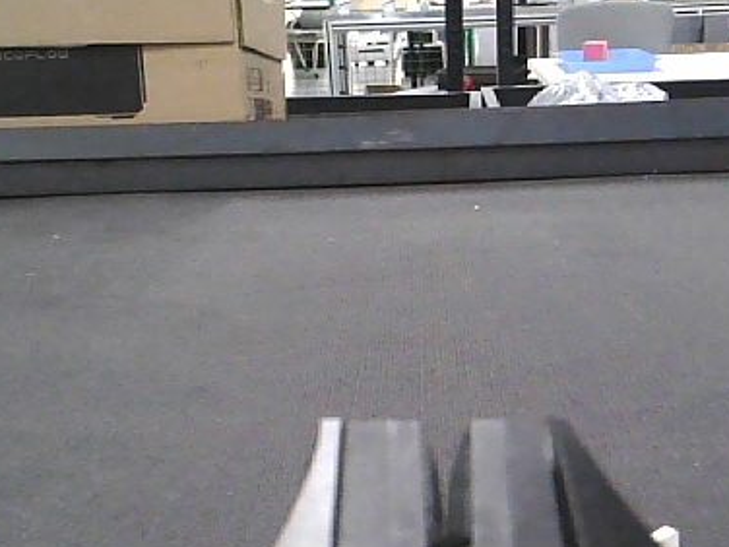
What's farther from the viewpoint: the spot at pixel (88, 189) or the spot at pixel (185, 435)? The spot at pixel (88, 189) is further away.
How much farther off is the spot at pixel (30, 72) than the spot at pixel (31, 513)? It's 25.1in farther away.
Depth of the spot at pixel (638, 113) from the viewer? 39.6in from the camera.
The spot at pixel (602, 319) — depth? Depth: 24.2in.
How far off is the spot at pixel (221, 125) from whoever took this picture? 41.3in or so.
What's the length of the vector from the spot at pixel (88, 189) to the spot at pixel (31, 513)? Just about 27.5in.
